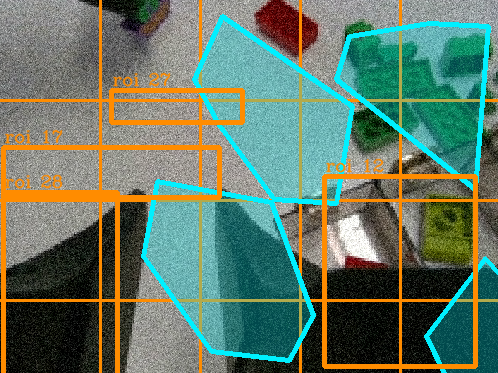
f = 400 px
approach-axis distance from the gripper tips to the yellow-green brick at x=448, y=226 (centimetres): 6.5
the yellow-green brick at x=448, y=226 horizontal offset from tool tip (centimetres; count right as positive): 19.2
